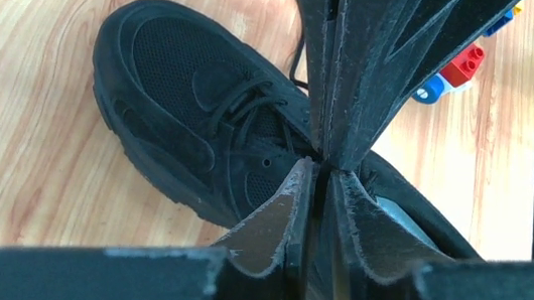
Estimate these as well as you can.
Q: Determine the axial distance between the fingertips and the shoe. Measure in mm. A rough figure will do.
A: 60 mm
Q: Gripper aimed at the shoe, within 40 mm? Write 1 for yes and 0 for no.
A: 0
